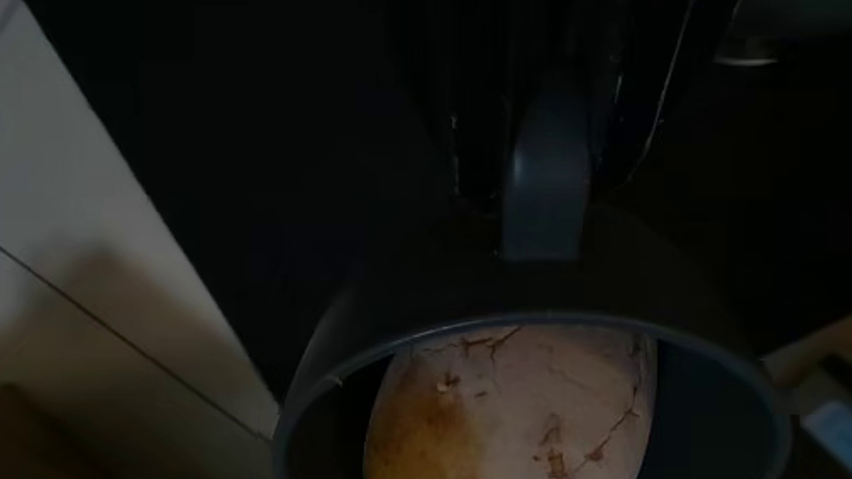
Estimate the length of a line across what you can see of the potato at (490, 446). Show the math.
Real size: about 5.2 cm
Edge pixels: (367, 437), (643, 459)
Apparent size = sqrt((643 - 367)^2 + (459 - 437)^2) = 277 px
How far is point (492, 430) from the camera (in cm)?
10.9
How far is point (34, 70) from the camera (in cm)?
62.5
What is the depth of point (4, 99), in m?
0.633
